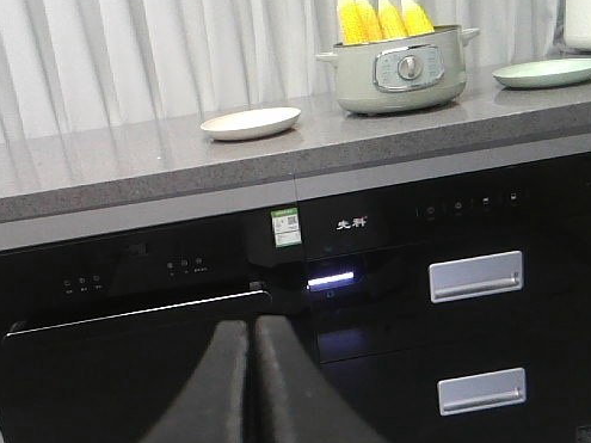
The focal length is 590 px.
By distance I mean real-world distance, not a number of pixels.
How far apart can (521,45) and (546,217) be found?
71.5cm

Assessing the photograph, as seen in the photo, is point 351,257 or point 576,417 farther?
point 576,417

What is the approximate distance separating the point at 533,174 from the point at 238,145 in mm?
506

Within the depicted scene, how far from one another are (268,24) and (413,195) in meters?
0.710

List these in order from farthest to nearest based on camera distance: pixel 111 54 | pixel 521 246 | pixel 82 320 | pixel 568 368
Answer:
pixel 111 54, pixel 568 368, pixel 521 246, pixel 82 320

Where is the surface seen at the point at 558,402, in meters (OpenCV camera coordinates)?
(0.504, 0.350, 1.205)

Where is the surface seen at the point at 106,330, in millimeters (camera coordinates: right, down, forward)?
(-324, 188, 1004)

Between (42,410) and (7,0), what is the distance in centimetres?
98.9

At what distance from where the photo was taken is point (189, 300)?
101.4 cm

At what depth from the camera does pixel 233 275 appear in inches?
40.41

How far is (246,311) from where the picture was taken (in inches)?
40.44

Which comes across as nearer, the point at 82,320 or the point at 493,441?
the point at 82,320

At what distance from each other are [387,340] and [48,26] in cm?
110.4

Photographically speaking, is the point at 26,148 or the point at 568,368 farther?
the point at 26,148

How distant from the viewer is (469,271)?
108.6 centimetres

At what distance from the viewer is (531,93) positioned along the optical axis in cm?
113.0

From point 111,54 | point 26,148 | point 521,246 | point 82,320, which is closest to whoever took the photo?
point 82,320

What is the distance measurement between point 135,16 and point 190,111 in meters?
0.274

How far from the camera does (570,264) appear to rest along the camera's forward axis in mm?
1107

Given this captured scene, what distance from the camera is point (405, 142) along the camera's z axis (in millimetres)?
977

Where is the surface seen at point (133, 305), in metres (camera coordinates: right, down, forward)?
(-0.282, 0.146, 1.015)

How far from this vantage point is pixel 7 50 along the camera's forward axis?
57.04 inches

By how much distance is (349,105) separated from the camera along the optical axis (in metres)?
1.142
